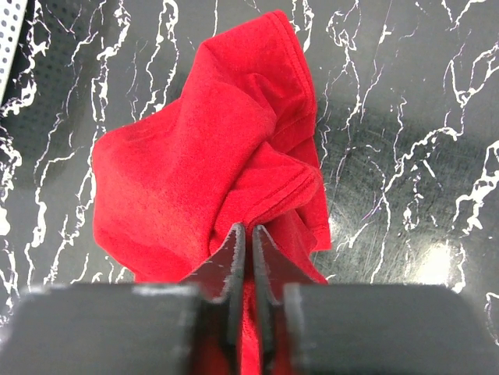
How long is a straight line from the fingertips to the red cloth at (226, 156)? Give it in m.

Distance is 0.042 metres.

